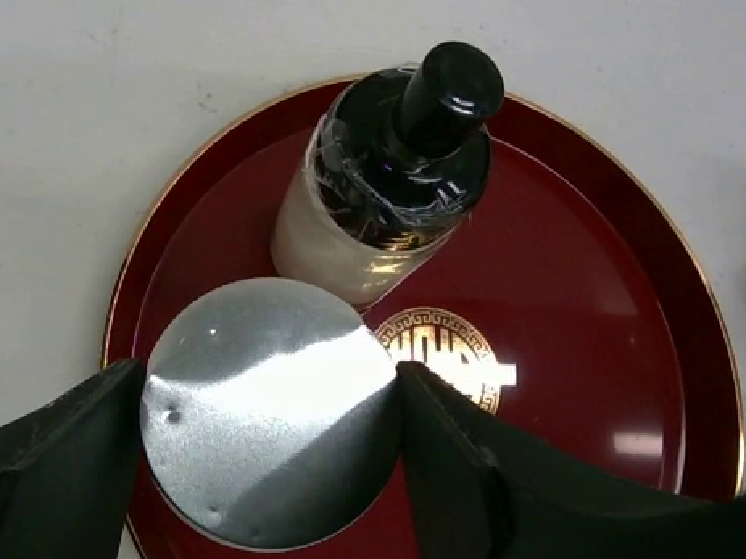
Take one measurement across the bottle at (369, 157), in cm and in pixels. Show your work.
Actual size ≈ 5.8 cm
Edges: (313, 133), (473, 204)
Apparent size = √((473 - 313)² + (204 - 133)²) = 175 px
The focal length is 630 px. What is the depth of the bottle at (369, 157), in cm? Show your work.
Depth = focal length · actual size / apparent size = 630 · 5.8 / 175 = 20.9 cm
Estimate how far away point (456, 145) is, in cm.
18.4
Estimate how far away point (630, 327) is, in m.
0.33
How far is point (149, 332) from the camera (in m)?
0.28
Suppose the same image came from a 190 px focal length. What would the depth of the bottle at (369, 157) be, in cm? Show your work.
Depth = focal length · actual size / apparent size = 190 · 5.8 / 175 = 6.3 cm
